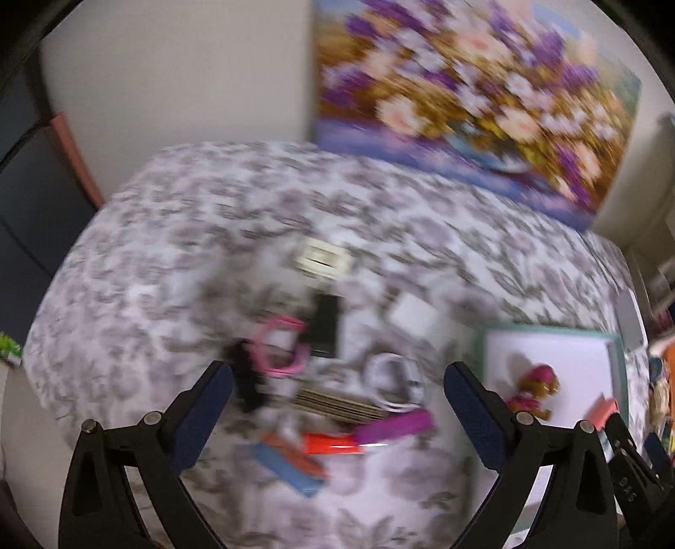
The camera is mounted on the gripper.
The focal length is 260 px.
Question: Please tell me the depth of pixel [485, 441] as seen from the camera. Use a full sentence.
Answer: The estimated depth of pixel [485, 441] from the camera is 6.6 centimeters.

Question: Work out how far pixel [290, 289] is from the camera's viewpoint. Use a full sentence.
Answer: The camera is separated from pixel [290, 289] by 29.2 centimeters.

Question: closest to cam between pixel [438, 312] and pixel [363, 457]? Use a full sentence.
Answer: Between pixel [438, 312] and pixel [363, 457], the one more in the foreground is pixel [363, 457].

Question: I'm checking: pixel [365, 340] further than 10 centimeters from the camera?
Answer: yes

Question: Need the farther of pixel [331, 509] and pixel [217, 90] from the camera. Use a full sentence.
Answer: For pixel [331, 509] versus pixel [217, 90], the deeper object is pixel [217, 90].

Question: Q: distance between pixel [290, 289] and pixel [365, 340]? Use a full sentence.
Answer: The Euclidean distance from pixel [290, 289] to pixel [365, 340] measures 10.2 centimeters.

